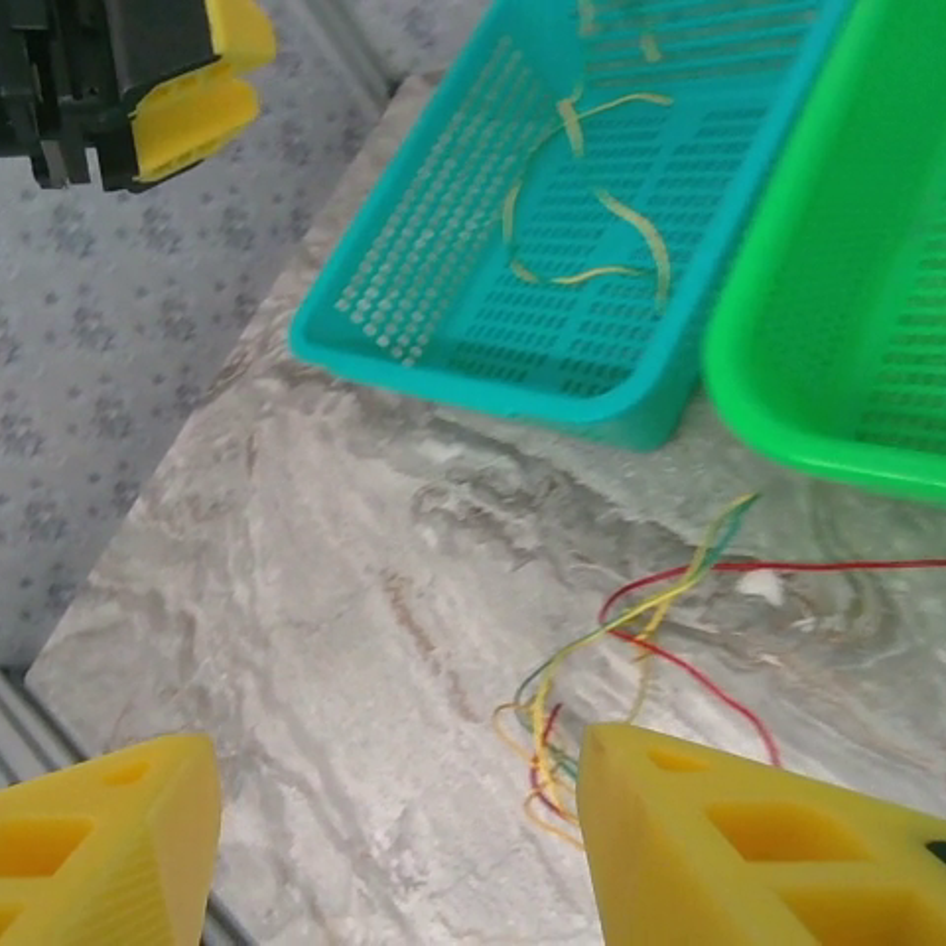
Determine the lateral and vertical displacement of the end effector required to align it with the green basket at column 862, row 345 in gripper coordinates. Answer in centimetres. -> 24.2 to the right / 3.5 down
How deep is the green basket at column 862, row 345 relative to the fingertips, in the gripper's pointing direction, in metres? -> 0.311
